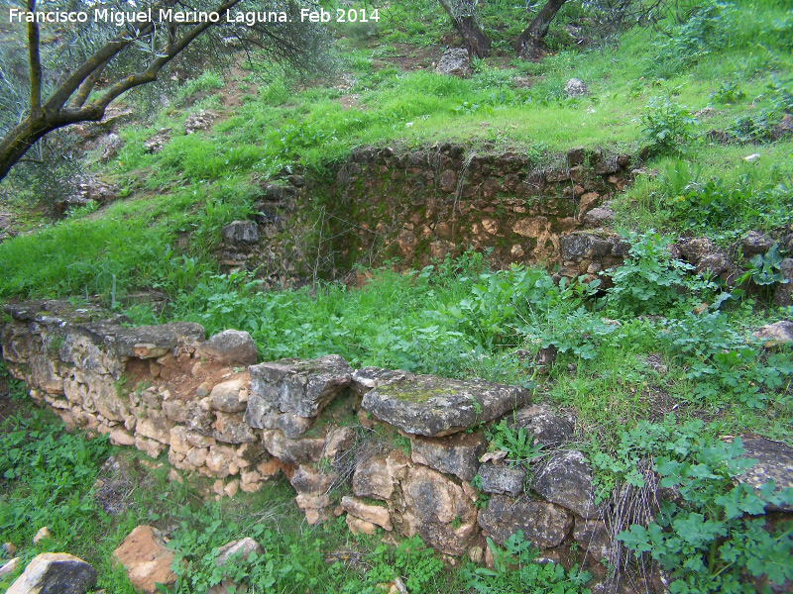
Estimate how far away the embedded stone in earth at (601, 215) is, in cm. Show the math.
Edges: (584, 216), (615, 216)
Physical size ≈ 29.8 cm
Apparent size = 615 − 584 = 31 px
Focal length ≈ 480 px
Depth = focal length × physical size / apparent size = 480 × 29.8 / 31 = 461.4 cm
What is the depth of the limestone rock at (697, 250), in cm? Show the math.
Edges: (679, 249), (712, 249)
Physical size ≈ 25.8 cm
Apparent size = 712 − 679 = 33 px
Depth = focal length × physical size / apparent size = 480 × 25.8 / 33 = 375.3 cm
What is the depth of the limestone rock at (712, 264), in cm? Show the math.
Edges: (695, 265), (730, 265)
Physical size ≈ 25.3 cm
Apparent size = 730 − 695 = 35 px
Depth = focal length × physical size / apparent size = 480 × 25.3 / 35 = 347.0 cm
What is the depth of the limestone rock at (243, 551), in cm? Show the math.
Edges: (215, 563), (263, 548)
Physical size ≈ 29.9 cm
Apparent size = √((263 − 215)² + (563 − 548)²) = 50 px
Depth = focal length × physical size / apparent size = 480 × 29.9 / 50 = 287.0 cm
